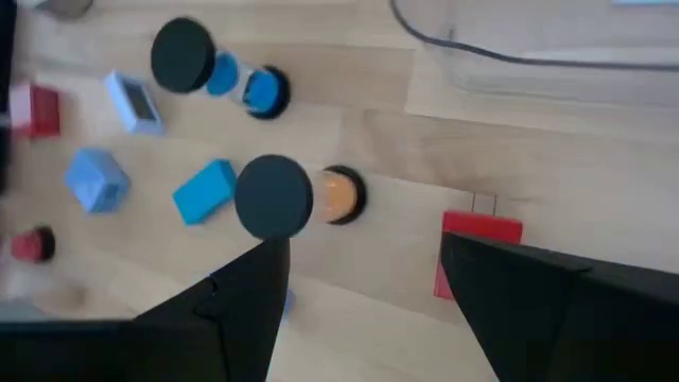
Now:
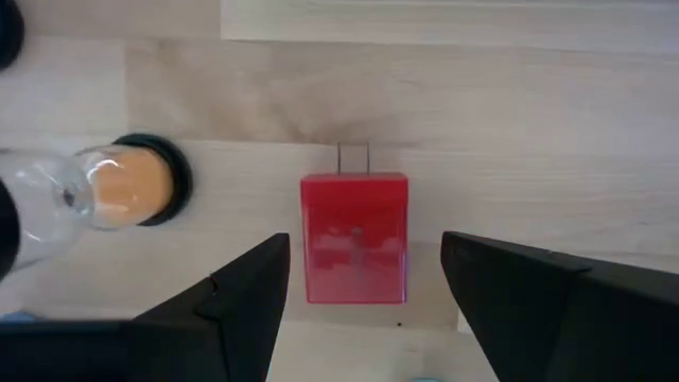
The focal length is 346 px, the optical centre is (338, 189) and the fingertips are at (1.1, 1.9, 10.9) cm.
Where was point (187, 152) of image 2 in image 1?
[368, 181]
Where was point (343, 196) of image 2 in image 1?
[473, 226]
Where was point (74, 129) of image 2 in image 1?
[303, 157]
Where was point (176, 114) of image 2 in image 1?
[367, 156]
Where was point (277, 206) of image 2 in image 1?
[423, 227]
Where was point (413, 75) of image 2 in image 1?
[536, 151]
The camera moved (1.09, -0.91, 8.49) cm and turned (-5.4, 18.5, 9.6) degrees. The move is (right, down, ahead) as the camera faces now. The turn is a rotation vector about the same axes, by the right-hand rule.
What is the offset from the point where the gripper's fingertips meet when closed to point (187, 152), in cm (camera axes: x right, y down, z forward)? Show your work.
In image 1: (368, 181)
Lens distortion: small
With the camera's turn undone = (368, 181) rotated by (5.4, -18.5, -9.6) degrees = (250, 152)
Shift in x = 250 - 187 = 63 px
Pixels from centre = 250 - 338 = -88 px
Depth = (focal length · move right - pixels from centre · move ahead) / shift = (346 · 1.09 - (-88) · 8.49) / 63 = (377.14 - (-747.12)) / 63 = 1124.26 / 63 = 17.8 cm
Right of the camera = (x - centre x) · depth / focal length = (187 - 338) · 17.8 / 346 = -7.8 cm
Down from the camera = (y - centre y) · depth / focal length = (152 - 189) · 17.8 / 346 = -1.9 cm
Offset = (right, down, depth) - fingertips = (-7.8, -1.9, 17.8) - (1.1, 1.9, 10.9) = (-8.9, -3.8, 6.9) cm
Between the fingers? no
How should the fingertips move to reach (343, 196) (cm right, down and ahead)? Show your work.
In image 1: (473, 226)
Lens distortion: small
With the camera's turn undone = (473, 226) rotated by (5.4, -18.5, -9.6) degrees = (356, 179)
Shift in y = 179 - 196 = -17 px
Pixels from centre = 179 - 189 = -10 px
Depth = (focal length · move down - pixels from centre · move ahead) / shift = (346 · (-0.91) - (-10) · 8.49) / (-17) = (-314.86 - (-84.9)) / (-17) = -229.96 / (-17) = 13.5 cm
Right of the camera = (x - centre x) · depth / focal length = (343 - 338) · 13.5 / 346 = 0.2 cm
Down from the camera = (y - centre y) · depth / focal length = (196 - 189) · 13.5 / 346 = 0.3 cm
Offset = (right, down, depth) - fingertips = (0.2, 0.3, 13.5) - (1.1, 1.9, 10.9) = (-0.9, -1.6, 2.6) cm
Between the fingers? no
